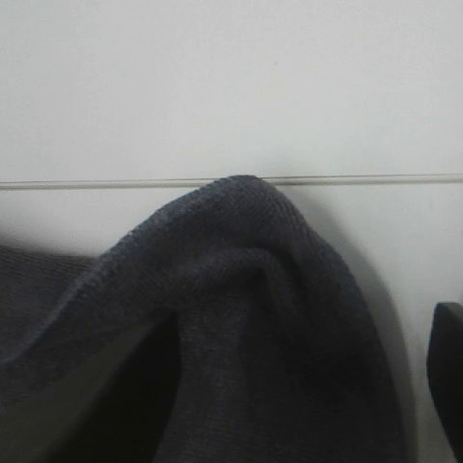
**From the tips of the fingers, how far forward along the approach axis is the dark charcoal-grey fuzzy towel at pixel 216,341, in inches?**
~0.6 in

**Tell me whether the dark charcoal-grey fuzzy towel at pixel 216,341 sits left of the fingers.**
yes

